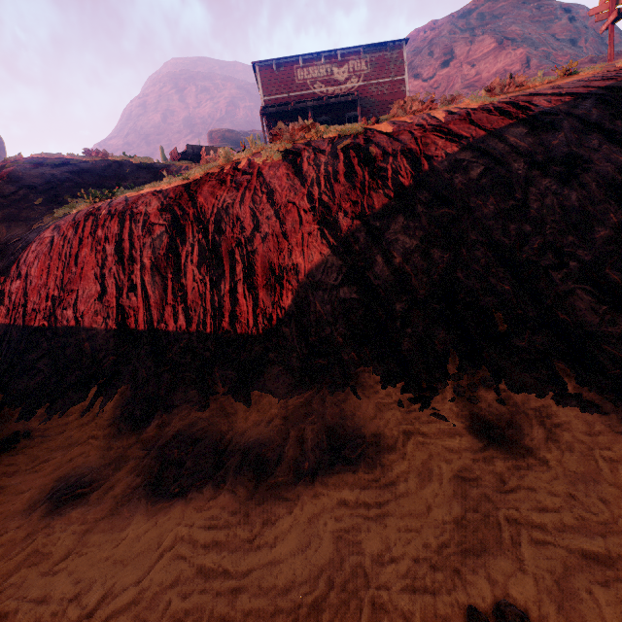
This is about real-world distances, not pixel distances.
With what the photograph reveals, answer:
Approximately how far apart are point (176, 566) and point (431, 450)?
2.84m

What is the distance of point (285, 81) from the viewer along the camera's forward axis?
2097 centimetres

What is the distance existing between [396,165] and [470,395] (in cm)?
483

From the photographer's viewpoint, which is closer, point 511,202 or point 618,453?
point 618,453

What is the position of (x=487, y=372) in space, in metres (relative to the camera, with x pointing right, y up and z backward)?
(2.52, -0.88, -4.44)

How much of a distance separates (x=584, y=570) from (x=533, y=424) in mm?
1665

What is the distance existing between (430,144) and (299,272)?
4.02 m

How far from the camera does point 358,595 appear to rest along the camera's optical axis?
236cm

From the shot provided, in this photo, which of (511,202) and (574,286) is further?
(511,202)

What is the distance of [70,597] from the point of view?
2.65 m

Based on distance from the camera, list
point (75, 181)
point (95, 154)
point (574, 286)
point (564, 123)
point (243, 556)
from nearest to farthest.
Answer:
point (243, 556)
point (574, 286)
point (564, 123)
point (75, 181)
point (95, 154)

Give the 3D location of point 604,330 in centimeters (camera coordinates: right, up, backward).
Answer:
(425, -29, -451)

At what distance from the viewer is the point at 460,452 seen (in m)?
3.59

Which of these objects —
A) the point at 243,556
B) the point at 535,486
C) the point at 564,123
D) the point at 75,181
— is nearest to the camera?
the point at 243,556

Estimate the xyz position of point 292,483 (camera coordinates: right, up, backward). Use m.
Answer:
(-0.22, -1.98, -3.57)

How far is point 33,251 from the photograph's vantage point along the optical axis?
869cm

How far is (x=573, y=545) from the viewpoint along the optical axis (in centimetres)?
246

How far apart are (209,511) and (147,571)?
26.9 inches

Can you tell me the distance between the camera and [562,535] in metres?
2.57

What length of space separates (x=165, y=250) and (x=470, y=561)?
7.10 m

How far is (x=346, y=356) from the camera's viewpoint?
5352 mm

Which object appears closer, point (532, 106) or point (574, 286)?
point (574, 286)

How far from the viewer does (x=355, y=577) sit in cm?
248
